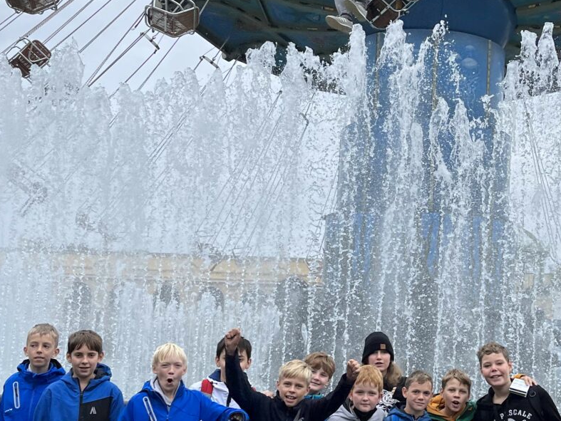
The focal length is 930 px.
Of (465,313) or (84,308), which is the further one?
(84,308)

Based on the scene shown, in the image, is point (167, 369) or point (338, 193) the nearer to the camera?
point (167, 369)

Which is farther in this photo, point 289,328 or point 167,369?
point 289,328

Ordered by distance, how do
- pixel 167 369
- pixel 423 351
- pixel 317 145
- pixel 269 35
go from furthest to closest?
pixel 269 35 → pixel 317 145 → pixel 423 351 → pixel 167 369

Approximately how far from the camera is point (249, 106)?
13756 mm

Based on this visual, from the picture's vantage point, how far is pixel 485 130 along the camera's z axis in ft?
42.8

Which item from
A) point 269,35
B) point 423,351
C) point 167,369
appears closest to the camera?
point 167,369

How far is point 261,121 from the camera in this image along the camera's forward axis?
540 inches

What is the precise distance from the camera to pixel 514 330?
11.3 m

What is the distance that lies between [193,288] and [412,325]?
430cm

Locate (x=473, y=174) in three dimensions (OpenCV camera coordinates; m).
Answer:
(2.67, -0.50, 12.70)

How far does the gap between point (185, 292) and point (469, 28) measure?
5.92m

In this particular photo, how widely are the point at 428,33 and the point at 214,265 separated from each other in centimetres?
466

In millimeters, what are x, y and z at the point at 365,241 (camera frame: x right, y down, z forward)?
(1151, 426, 12633)

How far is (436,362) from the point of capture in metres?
10.9

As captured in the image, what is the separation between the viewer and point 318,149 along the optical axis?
43.9ft

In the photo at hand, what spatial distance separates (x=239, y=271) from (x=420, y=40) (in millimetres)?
4298

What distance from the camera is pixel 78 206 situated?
585 inches

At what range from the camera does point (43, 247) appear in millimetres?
15086

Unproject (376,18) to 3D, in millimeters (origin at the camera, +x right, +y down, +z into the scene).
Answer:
(1164, -2329, 11262)

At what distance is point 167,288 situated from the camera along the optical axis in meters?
15.0

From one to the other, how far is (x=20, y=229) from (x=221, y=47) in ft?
15.7

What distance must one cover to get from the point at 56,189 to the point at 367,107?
5133 millimetres
